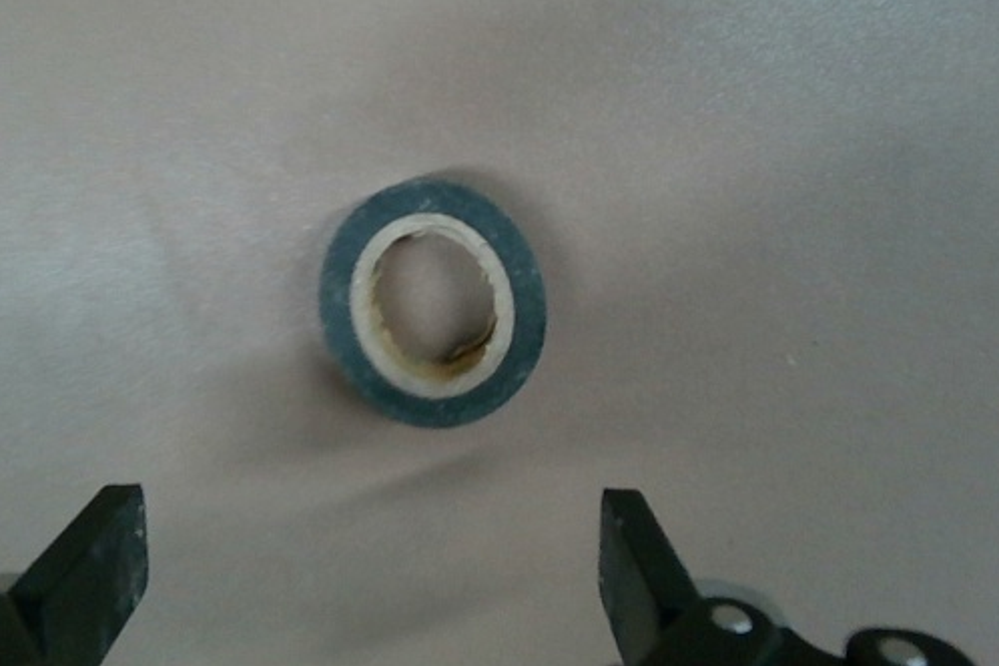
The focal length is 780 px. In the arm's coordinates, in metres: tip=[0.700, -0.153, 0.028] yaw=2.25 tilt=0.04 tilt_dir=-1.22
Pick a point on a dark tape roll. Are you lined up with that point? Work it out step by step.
Dark tape roll: pixel (452, 392)
Spot straight below the gripper: (383, 490)
Gap right in the picture ≈ 0.017 m
Gap up in the picture ≈ 0.027 m
Picture right, in the arm's axes = (cos(yaw), sin(yaw)) = (cos(2.25), sin(2.25)) = (-0.628, 0.778)
Picture up, in the arm's axes = (-sin(yaw), cos(yaw)) = (-0.778, -0.628)
Move = gap right · picture right + gap up · picture up = 0.017 · (-0.628, 0.778) + 0.027 · (-0.778, -0.628) = (-0.032, -0.004) m
Goal = tip + move = (0.700, -0.153) + (-0.032, -0.004) = (0.668, -0.157) m
Length of the move = √((-0.032)² + (-0.004)²) = 0.032 m
Lined up (within 0.02 m)? 0.032 ≥ 0.02, so no
